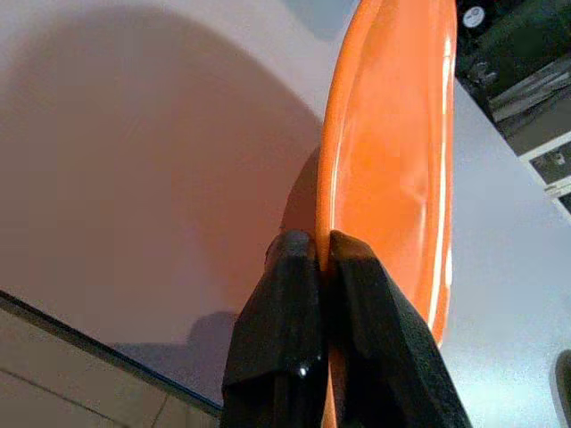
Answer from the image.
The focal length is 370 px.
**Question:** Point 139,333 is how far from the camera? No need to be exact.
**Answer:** The camera is 12 cm from point 139,333.

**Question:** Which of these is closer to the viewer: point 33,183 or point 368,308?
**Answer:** Point 368,308 is in front.

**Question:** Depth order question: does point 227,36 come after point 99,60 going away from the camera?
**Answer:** Yes.

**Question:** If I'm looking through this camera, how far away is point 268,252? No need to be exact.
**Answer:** Around 9 cm.

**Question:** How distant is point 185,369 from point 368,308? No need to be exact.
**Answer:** I'd say 9 cm.

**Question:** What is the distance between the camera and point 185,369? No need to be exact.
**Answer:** I'd say 13 cm.

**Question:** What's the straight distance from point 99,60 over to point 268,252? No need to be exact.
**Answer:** Roughly 13 cm in a straight line.

